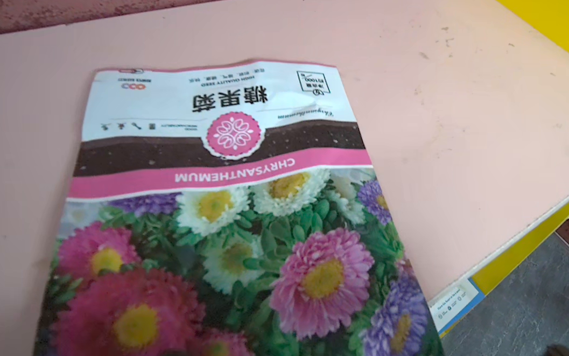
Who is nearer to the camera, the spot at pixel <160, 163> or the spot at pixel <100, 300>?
The spot at pixel <100, 300>
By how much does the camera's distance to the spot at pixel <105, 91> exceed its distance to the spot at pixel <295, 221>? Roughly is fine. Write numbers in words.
Four centimetres
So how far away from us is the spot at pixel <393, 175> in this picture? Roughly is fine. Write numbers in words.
Fifteen centimetres
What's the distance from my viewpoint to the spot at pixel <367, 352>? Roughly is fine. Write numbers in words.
Eleven centimetres
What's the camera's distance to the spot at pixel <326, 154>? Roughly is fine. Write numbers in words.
Sixteen centimetres
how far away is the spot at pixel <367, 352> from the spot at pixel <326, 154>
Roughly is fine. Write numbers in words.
Eight centimetres
